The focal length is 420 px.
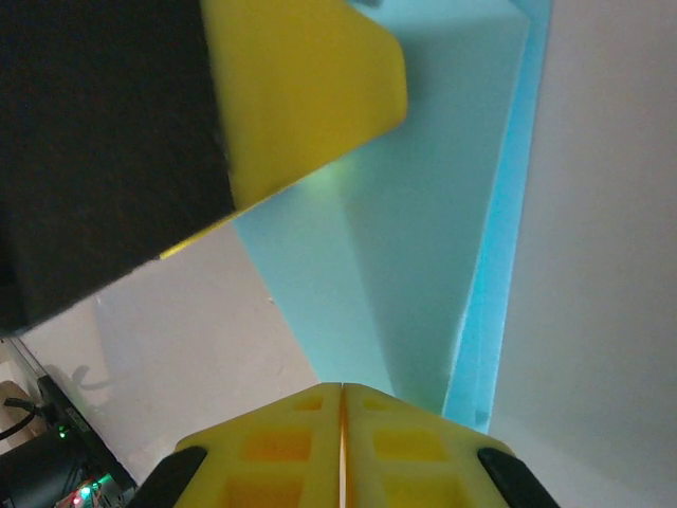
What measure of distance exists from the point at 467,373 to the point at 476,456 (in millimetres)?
35

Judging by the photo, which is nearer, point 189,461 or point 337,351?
point 189,461

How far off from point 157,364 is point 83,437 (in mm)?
226

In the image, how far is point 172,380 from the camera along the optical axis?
0.21 meters

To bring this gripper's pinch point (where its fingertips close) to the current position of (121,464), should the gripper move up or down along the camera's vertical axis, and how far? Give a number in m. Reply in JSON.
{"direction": "down", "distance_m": 0.141}

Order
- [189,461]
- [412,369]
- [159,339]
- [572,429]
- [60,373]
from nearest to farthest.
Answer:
[189,461] < [572,429] < [412,369] < [159,339] < [60,373]

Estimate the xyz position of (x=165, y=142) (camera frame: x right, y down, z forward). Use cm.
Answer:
(-2.2, -1.4, 5.3)

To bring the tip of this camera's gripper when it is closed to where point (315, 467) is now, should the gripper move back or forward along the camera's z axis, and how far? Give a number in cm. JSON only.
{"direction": "back", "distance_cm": 3.5}

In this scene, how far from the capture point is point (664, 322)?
0.07 metres

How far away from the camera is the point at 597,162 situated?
2.68 inches

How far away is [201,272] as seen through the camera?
0.16 meters

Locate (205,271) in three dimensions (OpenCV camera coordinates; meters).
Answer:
(-0.051, 0.007, 0.161)

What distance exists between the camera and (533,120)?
72 mm

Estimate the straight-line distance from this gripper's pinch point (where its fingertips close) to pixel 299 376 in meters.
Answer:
0.05

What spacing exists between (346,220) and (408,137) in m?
0.03

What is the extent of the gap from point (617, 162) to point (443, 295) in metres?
0.04

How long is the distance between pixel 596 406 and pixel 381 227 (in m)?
0.06

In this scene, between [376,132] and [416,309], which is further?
[416,309]

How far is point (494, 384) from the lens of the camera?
0.301 ft

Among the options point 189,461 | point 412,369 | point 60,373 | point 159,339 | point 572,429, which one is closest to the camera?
point 189,461

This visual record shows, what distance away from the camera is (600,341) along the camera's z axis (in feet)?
0.25

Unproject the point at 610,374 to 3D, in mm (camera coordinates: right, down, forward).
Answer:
(51, 22, 76)

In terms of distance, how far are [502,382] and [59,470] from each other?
425 mm

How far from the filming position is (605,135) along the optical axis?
6.6 cm

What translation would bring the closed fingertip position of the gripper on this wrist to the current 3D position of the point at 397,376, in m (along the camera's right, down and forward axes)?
(0.015, -0.001, 0.016)

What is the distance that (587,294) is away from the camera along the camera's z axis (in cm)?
7.5
